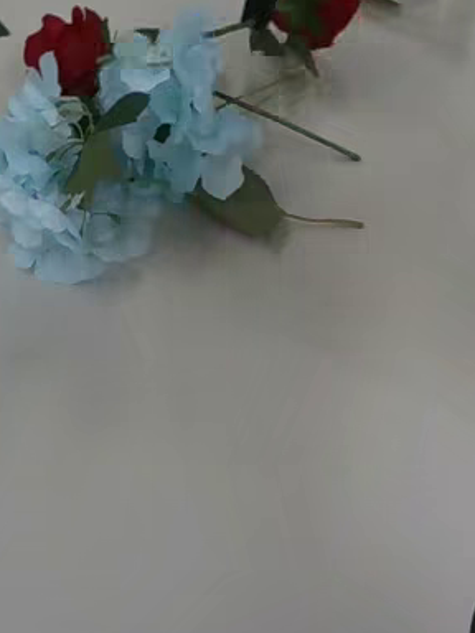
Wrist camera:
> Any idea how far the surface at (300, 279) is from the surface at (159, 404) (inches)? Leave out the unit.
6.2
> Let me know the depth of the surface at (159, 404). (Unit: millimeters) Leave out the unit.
426
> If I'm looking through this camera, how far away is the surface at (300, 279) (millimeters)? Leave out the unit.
512
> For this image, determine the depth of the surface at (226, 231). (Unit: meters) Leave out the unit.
0.520
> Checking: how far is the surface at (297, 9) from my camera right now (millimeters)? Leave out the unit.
556
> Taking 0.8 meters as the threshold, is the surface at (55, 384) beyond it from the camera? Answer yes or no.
no
